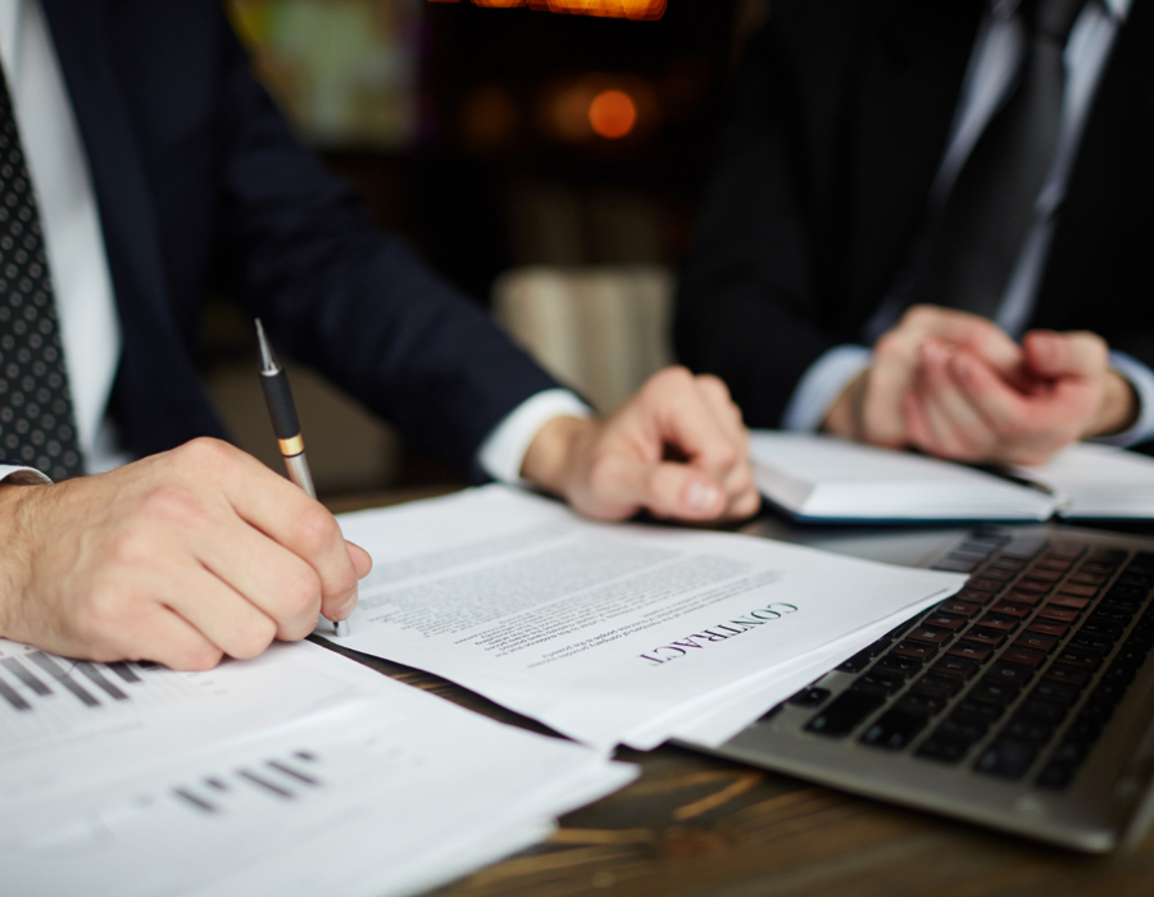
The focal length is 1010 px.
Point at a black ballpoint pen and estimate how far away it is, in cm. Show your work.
Position in the image: (287, 428)
Edge pixels: (257, 320), (344, 633)
Apparent span = sqrt((344 - 257)^2 + (633 - 320)^2) = 325 px
Real span: about 11.5 cm
Depth = focal length * real span / apparent span = 1010 * 11.5 / 325 = 35.7 cm
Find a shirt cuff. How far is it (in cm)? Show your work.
Position in the image: (523, 432)
Edge pixels: (484, 470), (571, 392)
Apparent span = sqrt((571 - 484)^2 + (470 - 392)^2) = 117 px
Real span: about 6.7 cm
Depth = focal length * real span / apparent span = 1010 * 6.7 / 117 = 57.8 cm
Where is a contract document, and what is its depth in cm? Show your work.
Position in the image: (616, 614)
Edge pixels: (318, 629), (949, 593)
Apparent span = sqrt((949 - 318)^2 + (629 - 593)^2) = 632 px
Real span: about 23.1 cm
Depth = focal length * real span / apparent span = 1010 * 23.1 / 632 = 36.9 cm
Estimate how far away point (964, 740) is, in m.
0.28
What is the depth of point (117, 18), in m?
0.58
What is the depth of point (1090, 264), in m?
0.72
